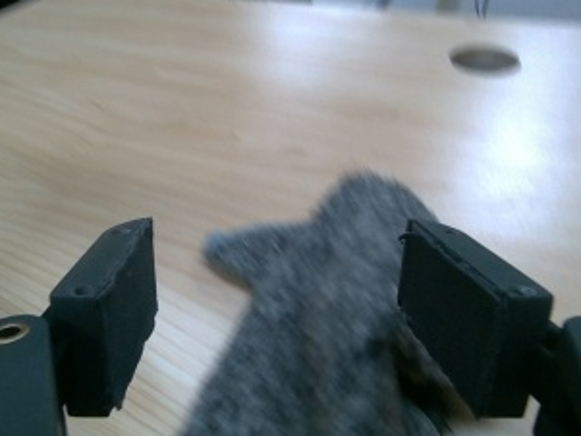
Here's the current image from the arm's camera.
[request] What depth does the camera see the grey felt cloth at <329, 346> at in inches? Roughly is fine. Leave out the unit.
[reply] 6
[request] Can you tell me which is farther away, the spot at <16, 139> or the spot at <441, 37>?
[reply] spot at <441, 37>
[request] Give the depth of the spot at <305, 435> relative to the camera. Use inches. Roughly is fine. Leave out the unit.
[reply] 5
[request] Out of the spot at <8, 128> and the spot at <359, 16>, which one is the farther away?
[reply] spot at <359, 16>
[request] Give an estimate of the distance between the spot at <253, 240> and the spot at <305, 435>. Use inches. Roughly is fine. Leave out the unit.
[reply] 4
